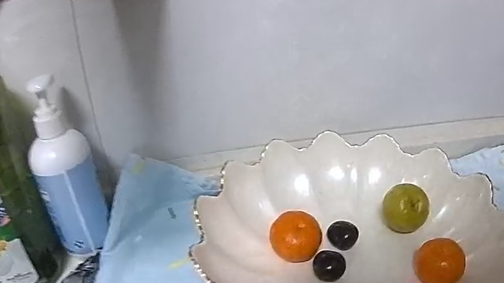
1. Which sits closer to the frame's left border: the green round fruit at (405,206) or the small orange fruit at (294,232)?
the small orange fruit
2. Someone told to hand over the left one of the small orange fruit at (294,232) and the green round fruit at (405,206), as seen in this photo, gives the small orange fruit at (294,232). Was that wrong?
no
